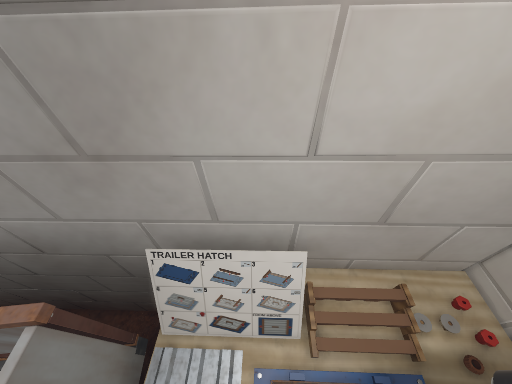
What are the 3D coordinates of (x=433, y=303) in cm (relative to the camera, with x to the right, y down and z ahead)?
(58.1, 36.5, 66.1)

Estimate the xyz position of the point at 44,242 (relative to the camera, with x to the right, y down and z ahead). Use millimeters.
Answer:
(-720, 172, 688)

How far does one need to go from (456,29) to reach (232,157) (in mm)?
350

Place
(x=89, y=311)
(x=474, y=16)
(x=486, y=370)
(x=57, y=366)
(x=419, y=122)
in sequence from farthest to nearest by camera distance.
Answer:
(x=89, y=311) > (x=486, y=370) > (x=57, y=366) > (x=419, y=122) > (x=474, y=16)

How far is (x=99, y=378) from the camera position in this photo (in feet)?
1.575

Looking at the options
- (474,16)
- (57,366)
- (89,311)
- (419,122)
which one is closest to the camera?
(474,16)

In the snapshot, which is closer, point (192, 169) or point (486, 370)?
point (192, 169)

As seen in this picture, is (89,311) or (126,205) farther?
(89,311)

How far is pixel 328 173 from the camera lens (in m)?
0.418

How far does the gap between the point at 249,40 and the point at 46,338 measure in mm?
602

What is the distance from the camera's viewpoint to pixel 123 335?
1.893 feet

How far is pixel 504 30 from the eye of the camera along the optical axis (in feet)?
0.793

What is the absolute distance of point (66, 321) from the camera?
40.9 centimetres

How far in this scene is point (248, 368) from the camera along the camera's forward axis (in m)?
0.565

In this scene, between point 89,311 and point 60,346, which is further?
point 89,311

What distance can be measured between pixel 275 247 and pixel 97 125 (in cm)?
54.9

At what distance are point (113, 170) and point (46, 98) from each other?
6.06 inches

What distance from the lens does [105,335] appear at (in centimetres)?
51.0

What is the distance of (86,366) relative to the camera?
1.467ft

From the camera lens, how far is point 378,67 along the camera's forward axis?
0.274 m

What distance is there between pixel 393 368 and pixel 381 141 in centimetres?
62.9

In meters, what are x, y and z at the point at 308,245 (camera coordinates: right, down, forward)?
(0.168, 0.171, 0.646)

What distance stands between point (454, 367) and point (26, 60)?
3.687 feet
